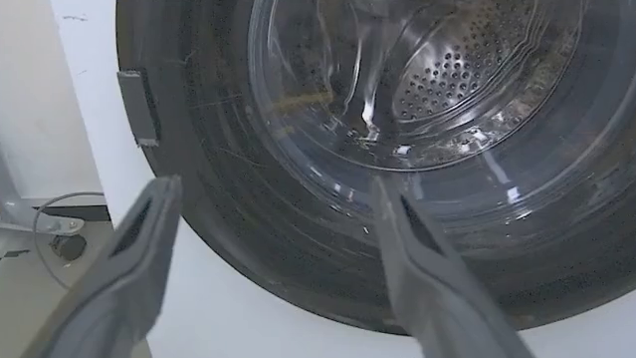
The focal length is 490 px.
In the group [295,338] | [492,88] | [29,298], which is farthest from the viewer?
[29,298]

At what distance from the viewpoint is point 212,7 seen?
35.8 centimetres

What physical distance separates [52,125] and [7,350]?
461 mm

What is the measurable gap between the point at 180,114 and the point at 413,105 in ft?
0.69

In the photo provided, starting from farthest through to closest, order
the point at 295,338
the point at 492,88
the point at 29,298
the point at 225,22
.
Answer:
the point at 29,298
the point at 295,338
the point at 492,88
the point at 225,22

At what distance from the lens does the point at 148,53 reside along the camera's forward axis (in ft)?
1.18

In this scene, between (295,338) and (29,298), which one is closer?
(295,338)

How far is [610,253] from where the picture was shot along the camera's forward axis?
417 millimetres

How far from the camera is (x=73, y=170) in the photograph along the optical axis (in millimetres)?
1056

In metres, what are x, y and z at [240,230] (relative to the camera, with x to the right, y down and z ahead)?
(-0.071, 0.047, 0.433)

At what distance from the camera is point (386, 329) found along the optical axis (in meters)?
0.47

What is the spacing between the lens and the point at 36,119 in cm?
99.5

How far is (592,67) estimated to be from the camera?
0.42m

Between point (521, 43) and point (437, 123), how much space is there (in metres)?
0.10

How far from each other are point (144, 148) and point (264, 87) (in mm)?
114

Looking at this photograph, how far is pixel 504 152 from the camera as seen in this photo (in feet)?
1.50

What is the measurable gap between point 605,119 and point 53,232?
1.03 m

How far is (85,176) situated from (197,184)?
770mm

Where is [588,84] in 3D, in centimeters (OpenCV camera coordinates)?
(23.0, -8.1, 42.5)

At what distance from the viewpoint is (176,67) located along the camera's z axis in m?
0.37

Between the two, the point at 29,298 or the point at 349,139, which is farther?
the point at 29,298

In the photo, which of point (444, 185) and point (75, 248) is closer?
point (444, 185)

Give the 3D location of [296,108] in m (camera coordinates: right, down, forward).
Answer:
(-0.022, -0.064, 0.442)
